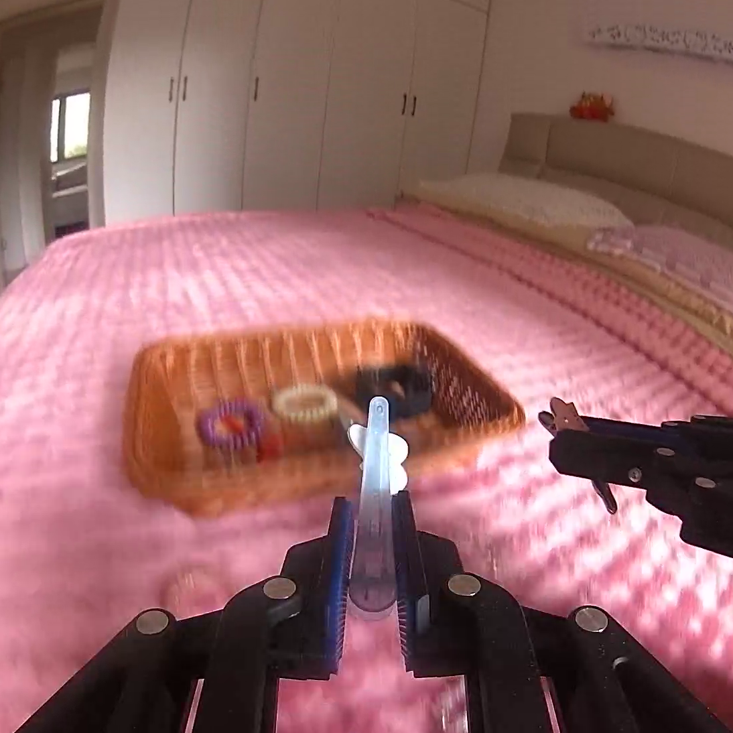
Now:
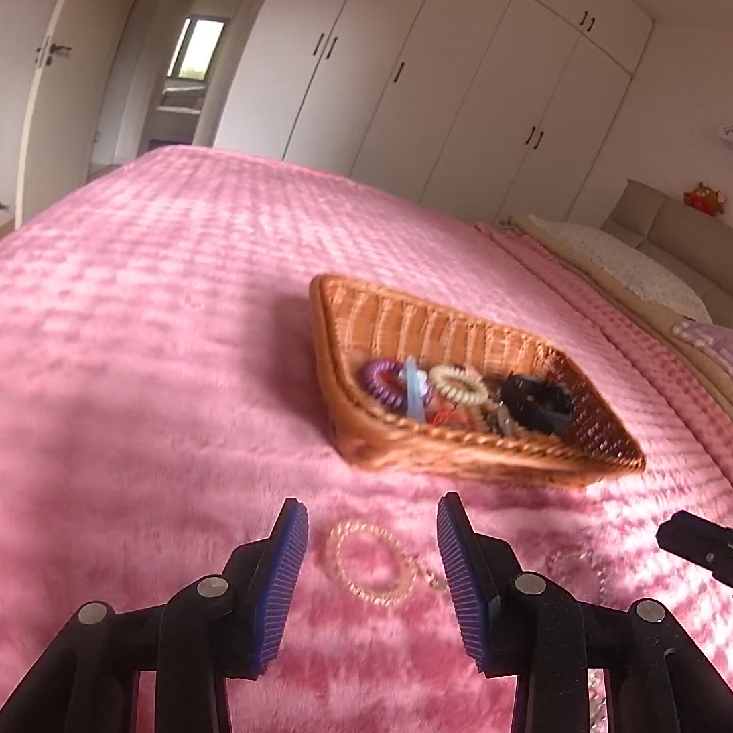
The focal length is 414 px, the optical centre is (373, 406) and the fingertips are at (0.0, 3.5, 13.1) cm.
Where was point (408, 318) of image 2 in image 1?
[243, 355]
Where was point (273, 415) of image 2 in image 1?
[124, 492]
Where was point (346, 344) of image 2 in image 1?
[191, 397]
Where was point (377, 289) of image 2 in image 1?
[207, 340]
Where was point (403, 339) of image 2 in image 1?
[246, 374]
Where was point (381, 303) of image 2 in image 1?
[213, 351]
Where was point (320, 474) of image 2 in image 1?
[166, 535]
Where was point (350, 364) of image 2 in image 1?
[196, 419]
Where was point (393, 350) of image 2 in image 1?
[239, 388]
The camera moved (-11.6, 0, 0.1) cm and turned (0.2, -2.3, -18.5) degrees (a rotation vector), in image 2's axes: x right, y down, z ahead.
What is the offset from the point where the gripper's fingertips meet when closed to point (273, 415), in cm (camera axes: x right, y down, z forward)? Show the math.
Same point in image 1: (124, 492)
Lens distortion: too large to triangulate
Depth ≈ 26.6 cm
Right of the camera ≈ -6.6 cm
Down from the camera ≈ 0.6 cm
Offset = (right, down, depth) − fingertips = (-6.6, 0.6, 26.6) − (0.0, 3.5, 13.1) = (-6.6, -2.9, 13.5) cm
Between the fingers? no
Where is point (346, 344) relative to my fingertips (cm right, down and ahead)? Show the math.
Same point in image 1: (191, 397)
Lens distortion: too large to triangulate
Depth ≈ 35.9 cm
Right of the camera = (x − centre x) × depth / focal length = (346 − 373) × 35.9 / 414 = -2.3 cm
Down from the camera = (y − centre y) × depth / focal length = (344 − 406) × 35.9 / 414 = -5.4 cm
Offset = (right, down, depth) − fingertips = (-2.3, -5.4, 35.9) − (0.0, 3.5, 13.1) = (-2.3, -8.9, 22.8) cm
Between the fingers? no
